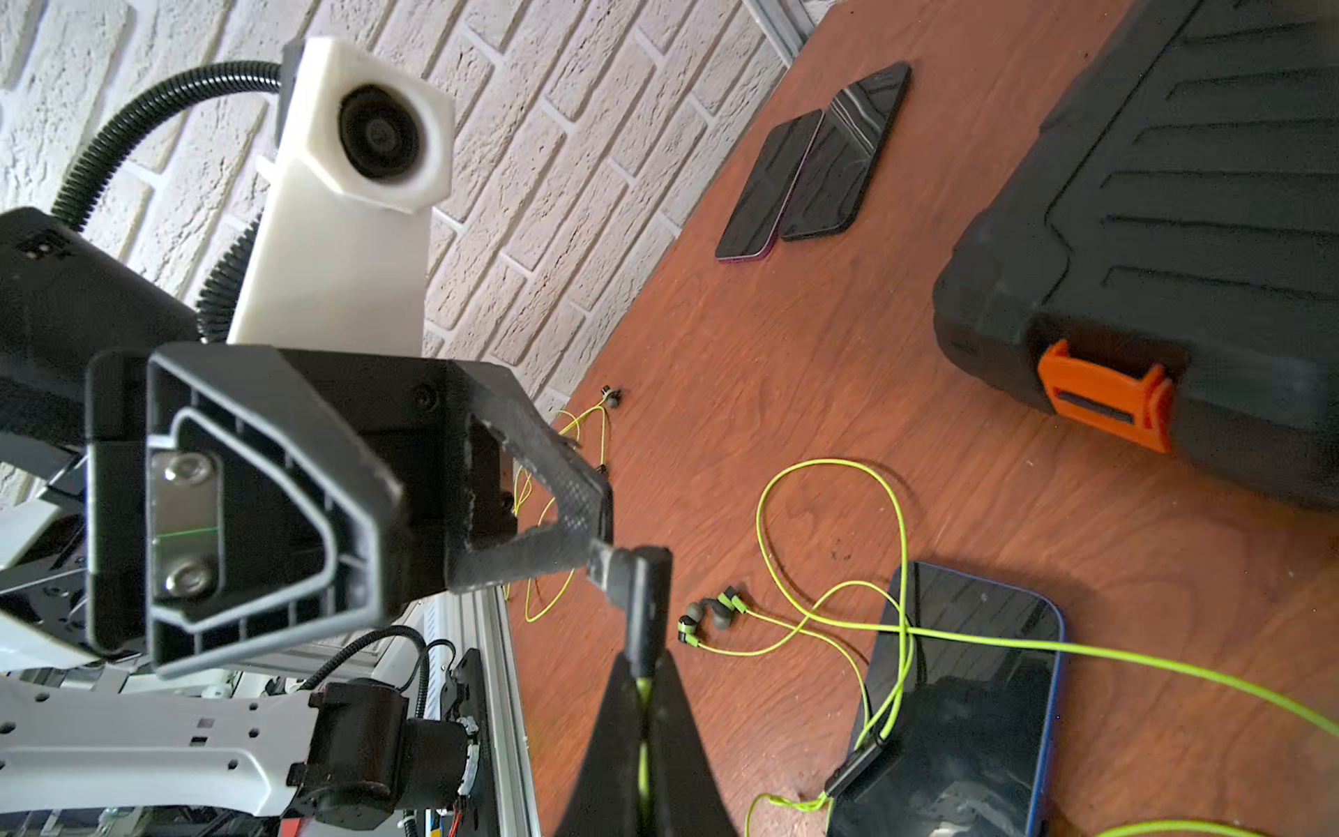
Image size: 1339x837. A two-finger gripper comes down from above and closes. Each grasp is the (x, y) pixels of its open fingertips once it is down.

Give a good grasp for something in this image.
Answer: [[674, 642], [759, 588]]

